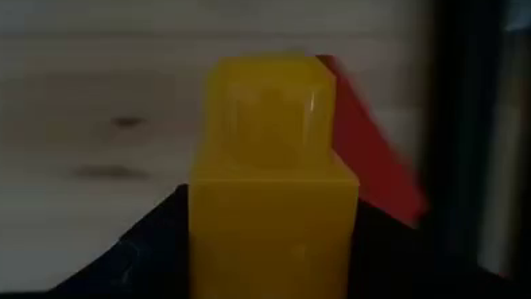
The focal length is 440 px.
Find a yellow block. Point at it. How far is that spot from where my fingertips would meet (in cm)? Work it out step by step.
Where the fingertips would meet: pixel (265, 203), depth ≈ 10.9 cm
Yellow block: pixel (274, 189), depth ≈ 8.0 cm
Ahead = object depth - fingertip depth = 8.0 - 10.9 = -2.9 cm
Right of the fingertips ≈ -0.1 cm
Down from the fingertips ≈ -0.8 cm
Straight-line distance = √(ahead² + right² + down²) = √((-2.9)² + (-0.1)² + (-0.8)²) = 3.0 cm
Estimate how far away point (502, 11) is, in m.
0.167
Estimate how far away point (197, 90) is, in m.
0.162
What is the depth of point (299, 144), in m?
0.084
